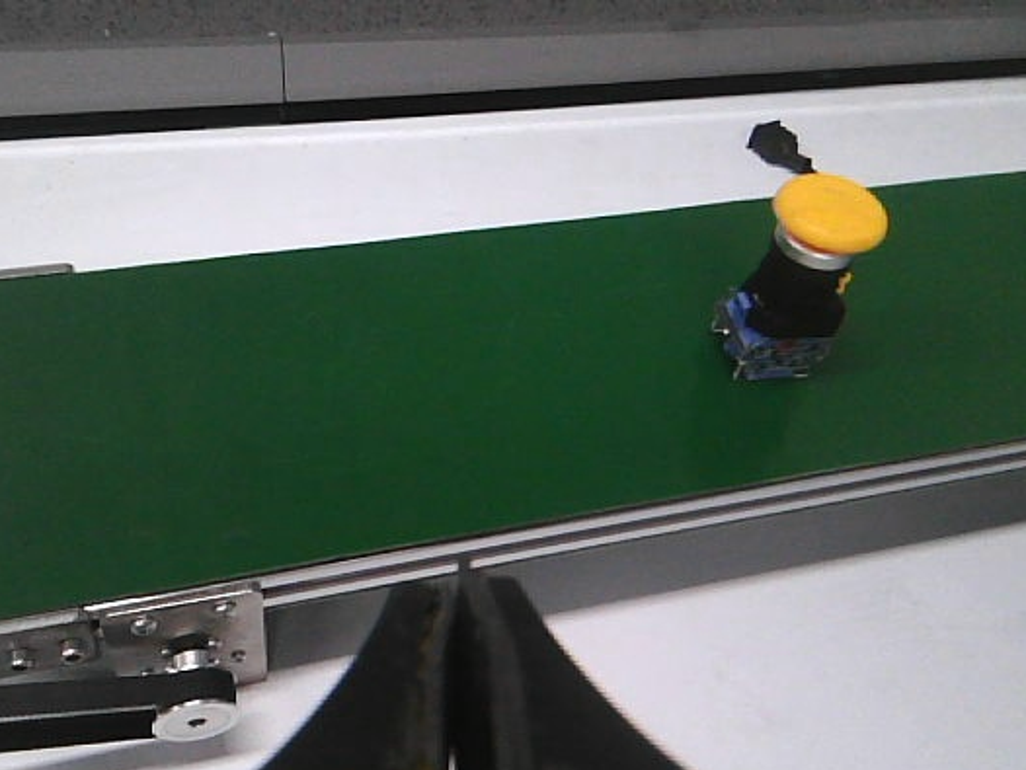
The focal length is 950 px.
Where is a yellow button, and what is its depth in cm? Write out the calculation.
Pixel: (824, 209)
Edge pixels: (783, 189), (883, 239)
Apparent size = sqrt((883 - 783)^2 + (239 - 189)^2) = 112 px
Real size: about 3.7 cm
Depth = focal length * real size / apparent size = 950 * 3.7 / 112 = 31.4 cm
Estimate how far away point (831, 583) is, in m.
0.399
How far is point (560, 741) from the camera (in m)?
0.079
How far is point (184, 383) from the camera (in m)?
0.349
